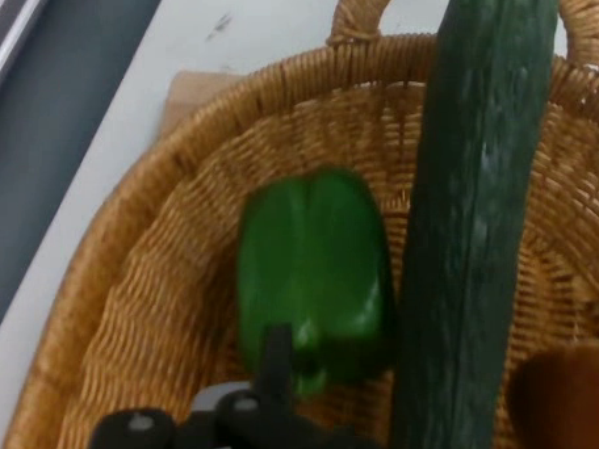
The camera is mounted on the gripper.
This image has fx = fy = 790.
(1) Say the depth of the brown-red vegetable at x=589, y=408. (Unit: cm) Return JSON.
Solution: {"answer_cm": 26.1}
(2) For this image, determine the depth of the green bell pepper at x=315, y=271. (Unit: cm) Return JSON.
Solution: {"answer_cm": 28.8}
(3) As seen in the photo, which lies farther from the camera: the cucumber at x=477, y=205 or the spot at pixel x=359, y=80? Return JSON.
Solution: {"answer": "spot at pixel x=359, y=80"}
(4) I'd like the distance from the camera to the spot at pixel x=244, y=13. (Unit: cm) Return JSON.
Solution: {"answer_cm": 44.0}
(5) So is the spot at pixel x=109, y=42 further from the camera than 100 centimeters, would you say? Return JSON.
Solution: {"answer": false}
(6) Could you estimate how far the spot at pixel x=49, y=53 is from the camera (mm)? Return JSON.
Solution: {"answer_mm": 502}
